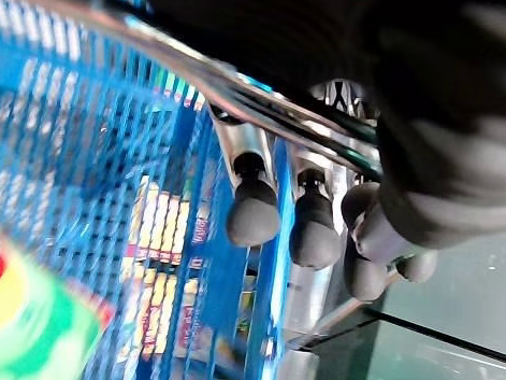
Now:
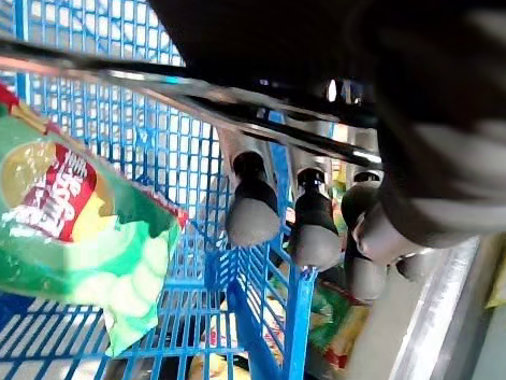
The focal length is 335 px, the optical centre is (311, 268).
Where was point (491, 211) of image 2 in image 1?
on the gripper
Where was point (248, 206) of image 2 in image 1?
moved
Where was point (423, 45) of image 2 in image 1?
on the gripper
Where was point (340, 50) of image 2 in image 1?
on the gripper
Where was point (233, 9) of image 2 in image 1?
on the gripper
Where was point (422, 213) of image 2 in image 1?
on the gripper
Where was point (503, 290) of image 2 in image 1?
hidden
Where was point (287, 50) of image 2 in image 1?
on the gripper
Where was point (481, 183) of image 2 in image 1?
on the gripper
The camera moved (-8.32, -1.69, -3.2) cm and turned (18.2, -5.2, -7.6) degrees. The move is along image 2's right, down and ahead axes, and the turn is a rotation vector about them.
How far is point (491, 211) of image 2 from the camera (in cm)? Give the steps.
In image 1: it moves with the camera, so can't triangulate
Estimated depth ≈ 6.6 cm
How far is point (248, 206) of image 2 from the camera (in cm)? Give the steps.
In image 1: it moved, so can't triangulate
Estimated depth ≈ 10.9 cm
